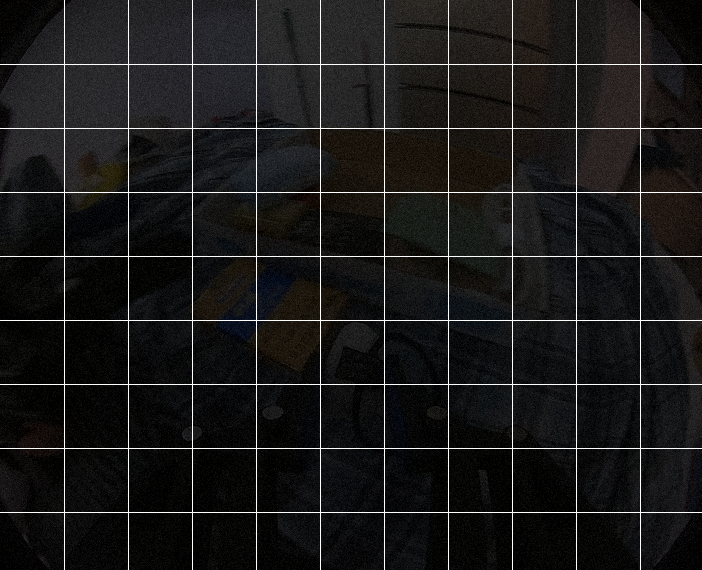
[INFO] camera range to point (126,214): 12.6 centimetres.
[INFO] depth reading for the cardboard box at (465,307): 12.9 centimetres.
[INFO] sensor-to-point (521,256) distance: 13.9 centimetres.
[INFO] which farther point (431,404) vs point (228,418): Point (228,418).
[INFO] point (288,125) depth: 36.3 centimetres.
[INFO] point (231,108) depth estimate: 233.5 centimetres.
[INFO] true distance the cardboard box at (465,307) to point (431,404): 6.2 centimetres.
